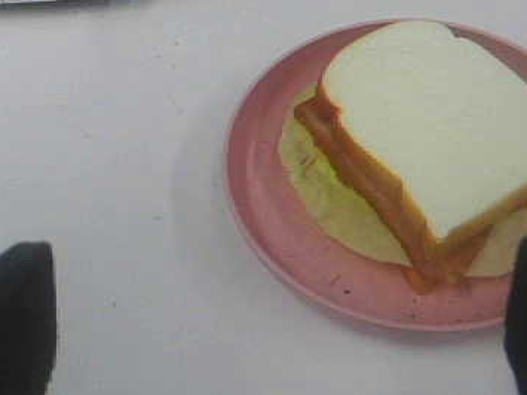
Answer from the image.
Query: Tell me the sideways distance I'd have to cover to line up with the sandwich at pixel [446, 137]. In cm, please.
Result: 8.9 right
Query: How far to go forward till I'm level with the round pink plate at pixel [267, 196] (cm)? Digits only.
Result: 28.0
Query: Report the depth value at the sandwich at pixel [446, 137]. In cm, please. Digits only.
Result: 38.0
